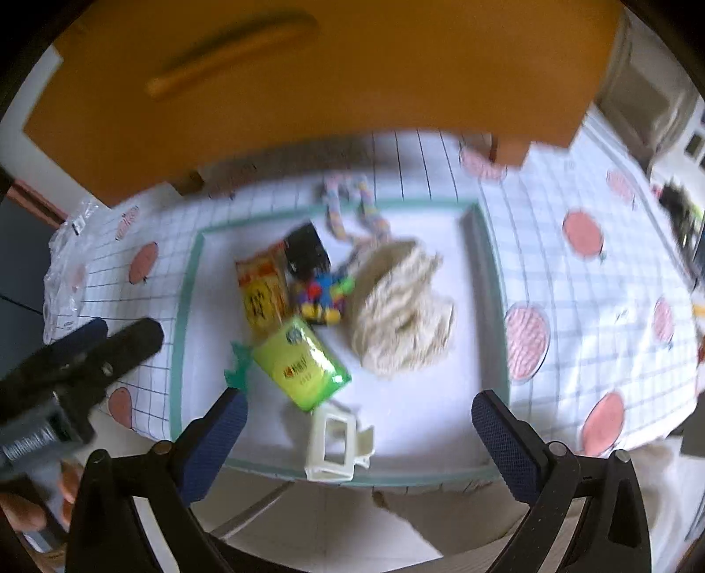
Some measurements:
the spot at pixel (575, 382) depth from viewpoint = 7.2 in
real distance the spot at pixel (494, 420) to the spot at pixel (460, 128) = 5.7 in
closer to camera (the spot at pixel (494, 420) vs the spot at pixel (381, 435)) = The spot at pixel (494, 420)
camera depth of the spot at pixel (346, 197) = 9.0 in
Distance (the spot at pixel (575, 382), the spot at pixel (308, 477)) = 9.6 in
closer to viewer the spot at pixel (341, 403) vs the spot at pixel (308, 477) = The spot at pixel (308, 477)
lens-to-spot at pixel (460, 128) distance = 4.7 in
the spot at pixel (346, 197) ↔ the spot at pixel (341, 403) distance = 7.0 in
